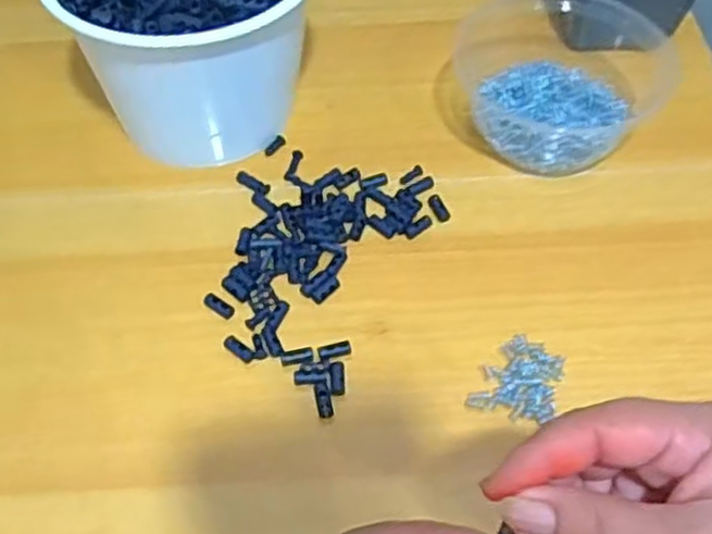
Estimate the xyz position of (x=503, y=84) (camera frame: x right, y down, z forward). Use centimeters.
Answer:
(10.0, -12.3, 55.9)

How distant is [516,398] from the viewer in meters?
0.425

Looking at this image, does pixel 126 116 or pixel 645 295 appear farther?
pixel 126 116

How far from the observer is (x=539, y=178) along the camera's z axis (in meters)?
0.528

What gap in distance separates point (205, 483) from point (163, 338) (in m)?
0.091

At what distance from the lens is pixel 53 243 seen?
19.15 inches

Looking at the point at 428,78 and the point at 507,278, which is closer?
the point at 507,278

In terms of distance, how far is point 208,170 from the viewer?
52.9cm

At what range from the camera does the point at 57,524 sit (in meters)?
0.377

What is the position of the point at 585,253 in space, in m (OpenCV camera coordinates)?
(0.140, -0.007, 0.492)

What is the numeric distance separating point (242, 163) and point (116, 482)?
0.231 meters

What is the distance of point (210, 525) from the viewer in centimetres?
38.2

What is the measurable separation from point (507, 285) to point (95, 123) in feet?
1.016

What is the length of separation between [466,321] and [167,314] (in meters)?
0.172

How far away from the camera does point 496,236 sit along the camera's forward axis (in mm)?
499

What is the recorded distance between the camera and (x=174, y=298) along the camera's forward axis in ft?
1.509

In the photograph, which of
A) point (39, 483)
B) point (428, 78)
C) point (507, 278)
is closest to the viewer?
point (39, 483)

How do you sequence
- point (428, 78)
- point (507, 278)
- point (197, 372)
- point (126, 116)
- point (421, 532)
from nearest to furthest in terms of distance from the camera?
point (421, 532) → point (197, 372) → point (507, 278) → point (126, 116) → point (428, 78)

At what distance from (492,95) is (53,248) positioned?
303mm

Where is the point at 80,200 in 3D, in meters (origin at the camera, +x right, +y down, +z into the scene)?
(-0.176, -0.041, 0.511)

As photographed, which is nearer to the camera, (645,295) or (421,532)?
(421,532)

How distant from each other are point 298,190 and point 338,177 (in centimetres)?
3.0

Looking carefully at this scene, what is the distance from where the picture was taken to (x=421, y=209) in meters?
0.507
